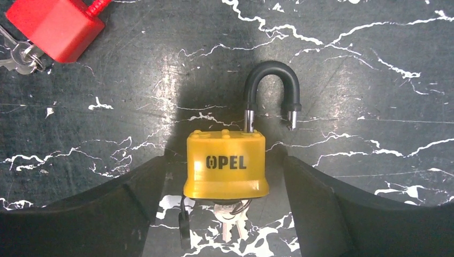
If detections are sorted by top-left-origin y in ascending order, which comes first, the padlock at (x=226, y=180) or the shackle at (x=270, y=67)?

The shackle

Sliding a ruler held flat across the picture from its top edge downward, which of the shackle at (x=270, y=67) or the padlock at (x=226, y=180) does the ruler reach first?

The shackle

